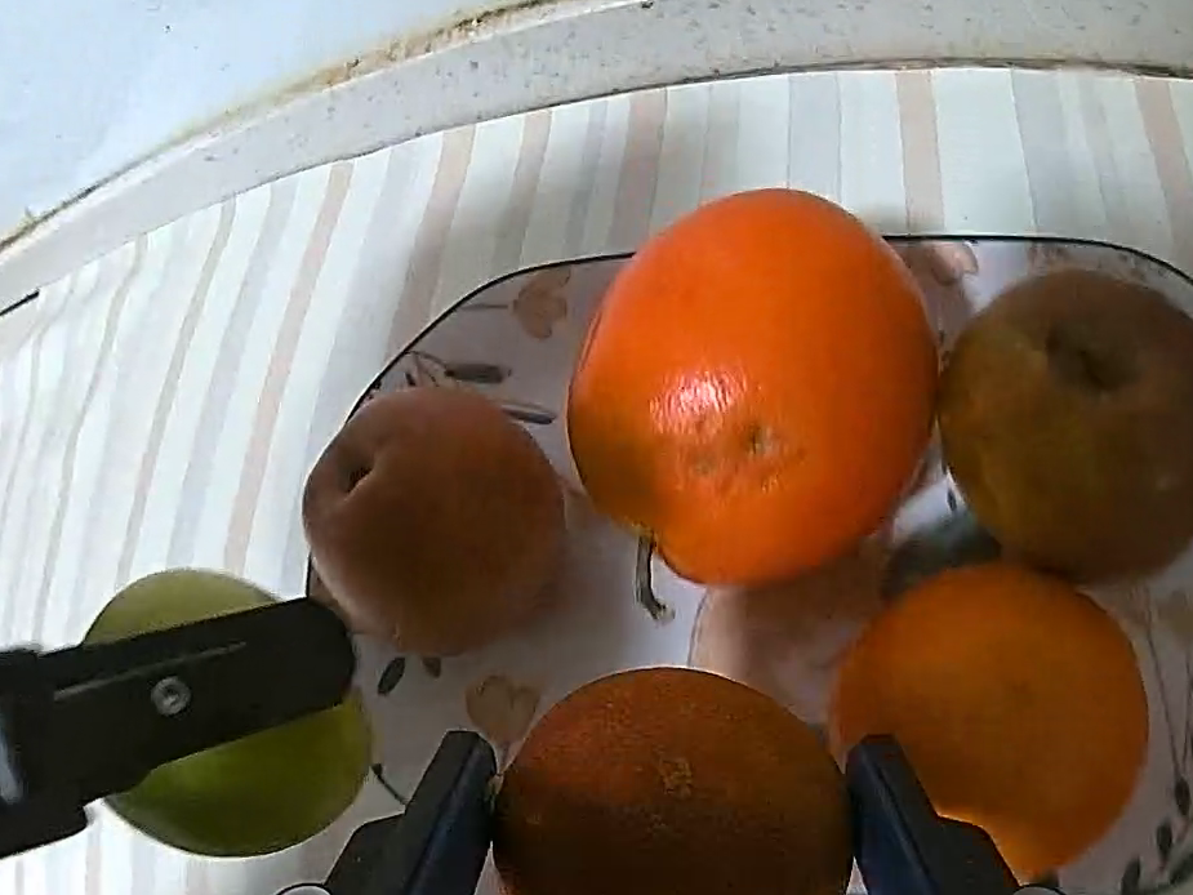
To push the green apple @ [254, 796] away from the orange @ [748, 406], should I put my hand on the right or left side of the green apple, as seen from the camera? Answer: right
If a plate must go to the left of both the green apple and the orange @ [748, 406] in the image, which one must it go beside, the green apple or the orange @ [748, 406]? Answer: the green apple
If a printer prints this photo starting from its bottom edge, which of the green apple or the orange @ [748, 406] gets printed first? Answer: the green apple
